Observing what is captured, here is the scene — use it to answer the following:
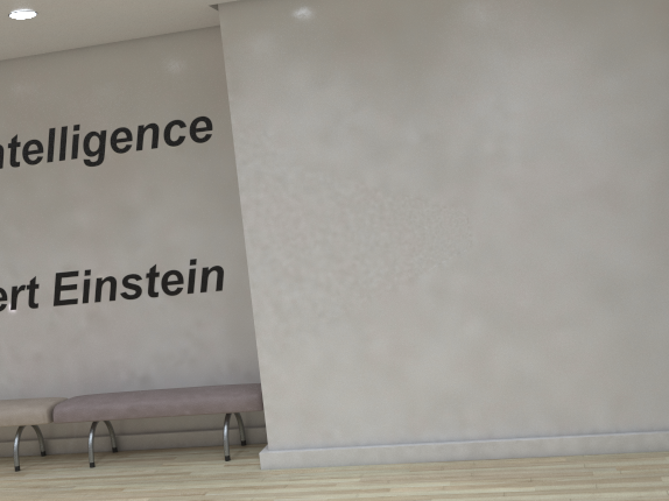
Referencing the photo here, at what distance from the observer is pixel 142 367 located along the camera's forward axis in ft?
29.1

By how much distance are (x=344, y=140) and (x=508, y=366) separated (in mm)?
2009

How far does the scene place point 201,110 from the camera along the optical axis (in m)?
8.62

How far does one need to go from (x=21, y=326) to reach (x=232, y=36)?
3354mm

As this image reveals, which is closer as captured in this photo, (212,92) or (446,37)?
(446,37)

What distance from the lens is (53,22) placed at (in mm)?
7527

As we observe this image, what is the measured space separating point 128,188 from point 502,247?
10.8 ft

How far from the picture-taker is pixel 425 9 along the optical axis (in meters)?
7.40

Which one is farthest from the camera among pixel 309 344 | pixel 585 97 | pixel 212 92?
pixel 212 92

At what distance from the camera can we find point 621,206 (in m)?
7.26

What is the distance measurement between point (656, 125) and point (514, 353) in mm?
1842

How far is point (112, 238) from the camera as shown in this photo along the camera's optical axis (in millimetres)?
8848

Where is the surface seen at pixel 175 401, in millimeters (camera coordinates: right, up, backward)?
(-1282, -1217, -8251)

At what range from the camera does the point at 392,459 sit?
7.61 meters

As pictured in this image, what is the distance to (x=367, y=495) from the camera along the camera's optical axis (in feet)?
22.5

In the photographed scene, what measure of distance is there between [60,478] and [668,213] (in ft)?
16.4

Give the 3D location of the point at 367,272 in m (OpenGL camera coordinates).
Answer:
(0.24, -0.16, -7.60)

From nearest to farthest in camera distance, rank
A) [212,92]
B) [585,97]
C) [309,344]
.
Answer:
[585,97] → [309,344] → [212,92]

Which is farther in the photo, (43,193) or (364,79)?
(43,193)

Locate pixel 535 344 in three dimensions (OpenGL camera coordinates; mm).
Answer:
(1418, -665, -7427)

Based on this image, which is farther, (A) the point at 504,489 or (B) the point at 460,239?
(B) the point at 460,239

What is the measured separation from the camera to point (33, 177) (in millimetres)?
8938

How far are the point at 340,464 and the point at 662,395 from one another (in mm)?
2320
